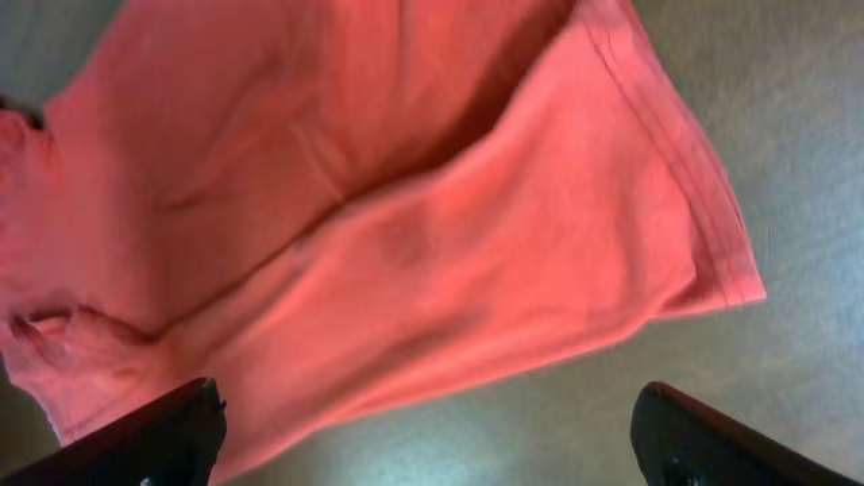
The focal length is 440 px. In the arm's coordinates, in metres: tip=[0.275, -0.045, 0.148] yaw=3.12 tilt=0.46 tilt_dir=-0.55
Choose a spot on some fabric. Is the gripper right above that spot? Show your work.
Fabric: at (361, 203)
Spot straight below the gripper: (543, 253)
Error right in the image ~ -0.112 m
Error up in the image ~ 0.021 m
Image right, in the arm's axes = (cos(yaw), sin(yaw)) = (cos(3.12), sin(3.12)) = (-1.000, 0.022)
Image up, in the arm's axes = (-sin(yaw), cos(yaw)) = (-0.022, -1.000)
Move = error right * image right + error up * image up = -0.112 * (-1.000, 0.022) + 0.021 * (-0.022, -1.000) = (0.112, -0.023) m
Goal = tip + move = (0.275, -0.045) + (0.112, -0.023) = (0.387, -0.068) m
Length of the move = sqrt(0.112**2 + (-0.023)**2) = 0.114 m
Lined up (within 0.02 m)? 0.114 >= 0.02, so no
